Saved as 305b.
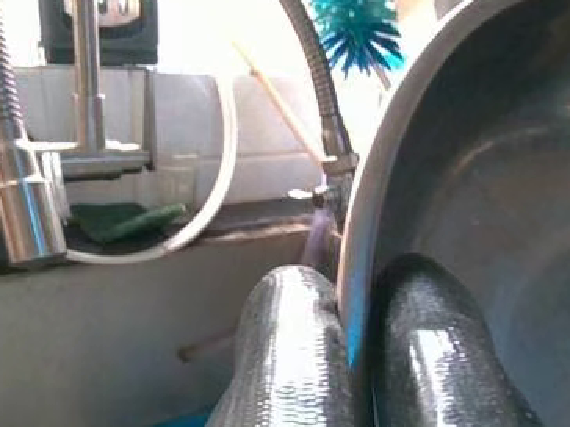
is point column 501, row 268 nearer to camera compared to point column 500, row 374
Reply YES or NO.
NO

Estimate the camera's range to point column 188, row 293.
That's 0.519 meters.

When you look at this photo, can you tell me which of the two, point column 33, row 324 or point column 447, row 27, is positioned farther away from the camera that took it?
I think point column 33, row 324.

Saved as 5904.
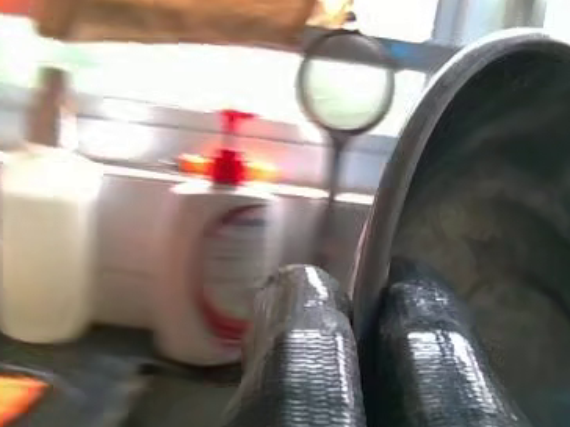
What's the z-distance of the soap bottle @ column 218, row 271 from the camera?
The depth is 0.449 meters.

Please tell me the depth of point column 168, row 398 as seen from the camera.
I'd estimate 0.450 meters.

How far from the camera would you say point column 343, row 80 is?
The depth is 0.502 meters.

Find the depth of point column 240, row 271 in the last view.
0.456 meters from the camera.

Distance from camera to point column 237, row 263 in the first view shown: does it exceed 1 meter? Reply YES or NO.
NO

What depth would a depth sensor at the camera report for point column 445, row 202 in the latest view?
The depth is 0.158 meters.

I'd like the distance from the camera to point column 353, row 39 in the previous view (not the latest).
It's about 0.414 meters away.

